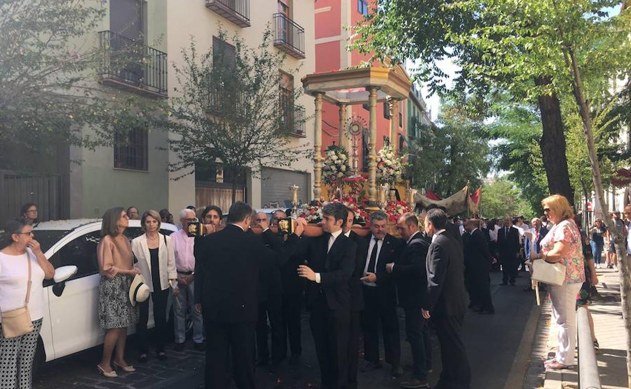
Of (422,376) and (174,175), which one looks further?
(174,175)

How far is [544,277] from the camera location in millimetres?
5709

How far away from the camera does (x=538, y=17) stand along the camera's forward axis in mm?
4962

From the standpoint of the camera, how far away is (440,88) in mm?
12563

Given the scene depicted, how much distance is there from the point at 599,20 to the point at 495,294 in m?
8.58

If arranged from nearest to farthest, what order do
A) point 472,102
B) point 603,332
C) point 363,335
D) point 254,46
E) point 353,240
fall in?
point 353,240, point 363,335, point 603,332, point 472,102, point 254,46

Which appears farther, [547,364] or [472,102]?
[472,102]

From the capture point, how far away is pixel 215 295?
15.3 ft

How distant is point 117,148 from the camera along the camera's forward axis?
12550mm

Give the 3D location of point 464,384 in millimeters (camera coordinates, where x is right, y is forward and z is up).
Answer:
(1490, 5220, -1898)

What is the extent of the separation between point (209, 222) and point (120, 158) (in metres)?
7.86

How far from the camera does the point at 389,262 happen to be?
605cm

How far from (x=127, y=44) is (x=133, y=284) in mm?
6139

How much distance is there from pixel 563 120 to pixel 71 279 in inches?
686

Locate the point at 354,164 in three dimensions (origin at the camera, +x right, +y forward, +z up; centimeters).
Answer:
(76, 1026, 58)

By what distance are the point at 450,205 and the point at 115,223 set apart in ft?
47.8

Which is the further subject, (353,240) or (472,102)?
(472,102)

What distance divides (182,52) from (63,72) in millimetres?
5582

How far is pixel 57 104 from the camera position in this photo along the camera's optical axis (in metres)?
8.19

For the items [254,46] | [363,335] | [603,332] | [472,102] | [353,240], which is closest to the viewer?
[353,240]

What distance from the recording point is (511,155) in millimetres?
24169

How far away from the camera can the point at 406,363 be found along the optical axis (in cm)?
649

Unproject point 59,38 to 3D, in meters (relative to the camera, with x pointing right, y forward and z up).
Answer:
(-4.53, 9.28, 2.76)
